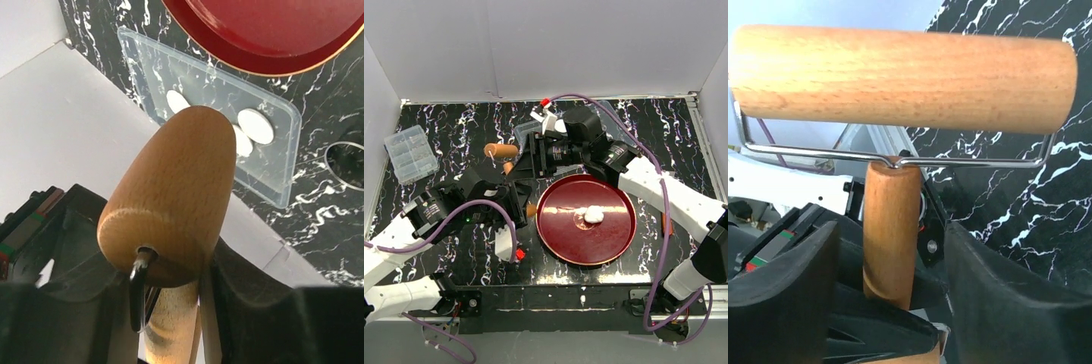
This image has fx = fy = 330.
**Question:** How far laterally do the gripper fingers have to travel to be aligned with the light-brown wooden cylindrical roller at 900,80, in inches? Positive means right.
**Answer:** 0.4

